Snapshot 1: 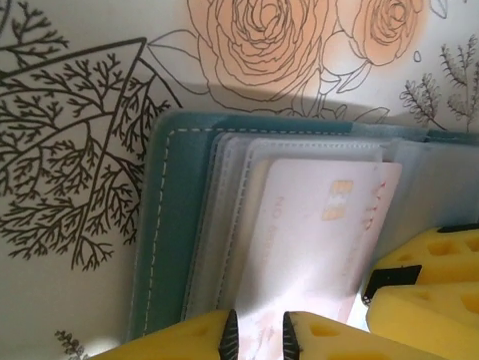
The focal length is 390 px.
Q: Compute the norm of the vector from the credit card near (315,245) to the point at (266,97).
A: About 0.041m.
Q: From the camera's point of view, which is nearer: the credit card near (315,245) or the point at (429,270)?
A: The credit card near (315,245).
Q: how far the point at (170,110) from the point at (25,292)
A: About 0.046m.
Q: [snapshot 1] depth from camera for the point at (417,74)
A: About 0.122m.
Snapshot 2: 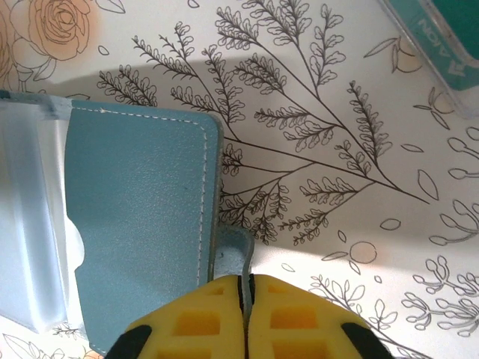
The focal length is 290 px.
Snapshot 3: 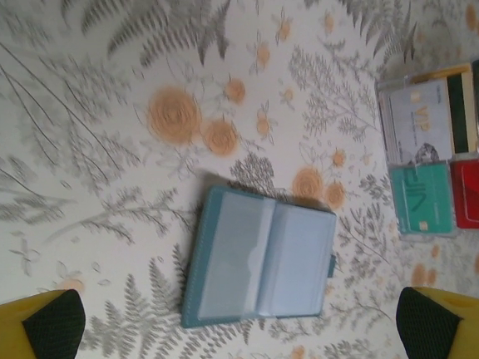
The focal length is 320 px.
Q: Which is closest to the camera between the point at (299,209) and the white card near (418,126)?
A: The point at (299,209).
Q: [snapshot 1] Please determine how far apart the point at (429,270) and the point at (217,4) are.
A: About 0.103m.
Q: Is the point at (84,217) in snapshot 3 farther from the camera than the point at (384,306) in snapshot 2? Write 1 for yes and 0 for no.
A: 1
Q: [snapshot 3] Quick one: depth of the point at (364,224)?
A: About 0.366m.
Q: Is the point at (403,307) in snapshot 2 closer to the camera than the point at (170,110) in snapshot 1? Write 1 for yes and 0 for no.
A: 0
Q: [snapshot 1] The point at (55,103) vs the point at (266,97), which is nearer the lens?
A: The point at (55,103).
